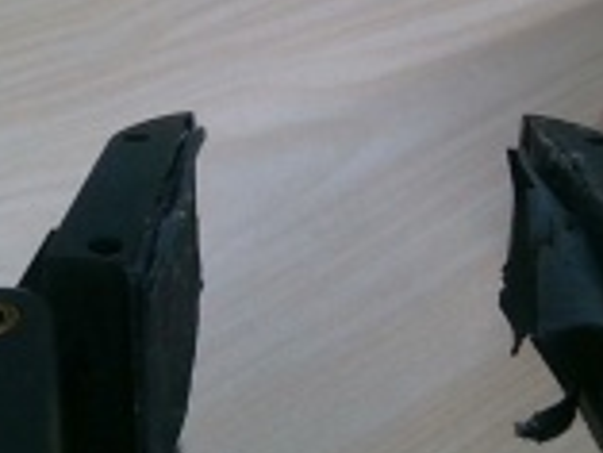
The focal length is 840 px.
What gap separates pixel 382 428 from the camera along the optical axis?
19.9 centimetres

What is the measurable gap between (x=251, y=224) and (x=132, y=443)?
14.2cm

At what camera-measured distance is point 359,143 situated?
23.8cm

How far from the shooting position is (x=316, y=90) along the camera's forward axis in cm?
24.5

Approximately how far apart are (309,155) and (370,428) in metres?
0.08

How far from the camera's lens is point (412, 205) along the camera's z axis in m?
0.23

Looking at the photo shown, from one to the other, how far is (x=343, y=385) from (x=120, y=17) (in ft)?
0.42

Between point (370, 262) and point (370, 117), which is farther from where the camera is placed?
point (370, 117)

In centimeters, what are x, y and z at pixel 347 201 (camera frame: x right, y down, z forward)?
(1.2, -0.7, 22.8)

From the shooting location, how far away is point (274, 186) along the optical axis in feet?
0.75

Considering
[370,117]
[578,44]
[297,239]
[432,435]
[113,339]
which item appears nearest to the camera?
[113,339]

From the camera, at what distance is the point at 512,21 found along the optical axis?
10.66 inches

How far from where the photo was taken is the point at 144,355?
0.08 metres

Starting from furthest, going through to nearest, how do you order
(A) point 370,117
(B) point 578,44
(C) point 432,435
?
1. (B) point 578,44
2. (A) point 370,117
3. (C) point 432,435

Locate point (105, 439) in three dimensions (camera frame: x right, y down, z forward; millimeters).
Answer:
(-18, 20, 80)

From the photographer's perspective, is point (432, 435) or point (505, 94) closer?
point (432, 435)

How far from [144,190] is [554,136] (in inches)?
1.98

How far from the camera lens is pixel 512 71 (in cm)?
26.0

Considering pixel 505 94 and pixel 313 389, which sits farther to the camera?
pixel 505 94

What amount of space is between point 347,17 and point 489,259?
0.298 feet

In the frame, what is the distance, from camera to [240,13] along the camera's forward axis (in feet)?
0.84

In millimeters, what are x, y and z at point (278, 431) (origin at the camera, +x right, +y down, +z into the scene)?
(-5, 46, 195)
